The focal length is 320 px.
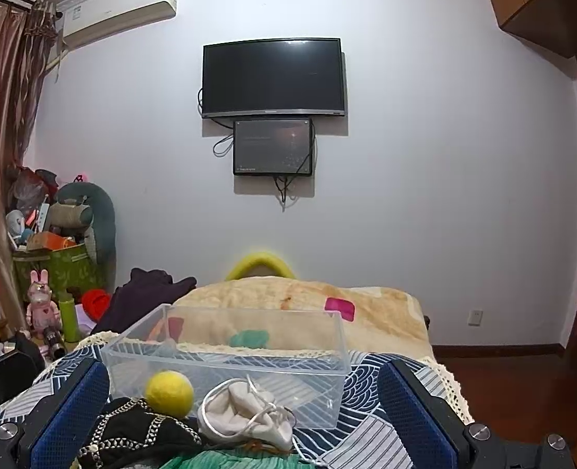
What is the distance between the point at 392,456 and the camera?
0.737ft

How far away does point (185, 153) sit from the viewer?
1654mm

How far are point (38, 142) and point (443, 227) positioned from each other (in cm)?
263.6

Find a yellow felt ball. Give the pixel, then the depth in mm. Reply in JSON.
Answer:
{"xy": [169, 392], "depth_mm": 245}

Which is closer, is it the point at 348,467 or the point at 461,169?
the point at 348,467

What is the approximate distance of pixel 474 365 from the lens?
157.6cm

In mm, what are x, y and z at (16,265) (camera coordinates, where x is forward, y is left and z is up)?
(1313, 1495, -122)

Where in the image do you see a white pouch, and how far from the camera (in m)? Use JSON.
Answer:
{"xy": [243, 413], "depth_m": 0.232}

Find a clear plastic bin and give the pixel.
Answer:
(230,351)

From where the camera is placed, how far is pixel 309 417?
273 mm

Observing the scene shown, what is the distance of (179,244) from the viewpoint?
1724mm

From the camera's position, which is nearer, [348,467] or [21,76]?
[348,467]

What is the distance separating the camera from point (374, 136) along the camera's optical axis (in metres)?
1.557

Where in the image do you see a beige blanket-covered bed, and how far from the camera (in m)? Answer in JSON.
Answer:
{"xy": [376, 319], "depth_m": 0.828}

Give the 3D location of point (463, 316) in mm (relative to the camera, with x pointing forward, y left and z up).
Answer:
(1636, -1038, -435)

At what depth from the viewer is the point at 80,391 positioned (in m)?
0.075

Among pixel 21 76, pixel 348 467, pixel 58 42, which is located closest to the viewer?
pixel 348 467

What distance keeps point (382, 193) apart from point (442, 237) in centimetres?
40.6

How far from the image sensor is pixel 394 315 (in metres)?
0.849

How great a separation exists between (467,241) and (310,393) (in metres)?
1.635

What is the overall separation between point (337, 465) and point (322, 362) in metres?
0.188
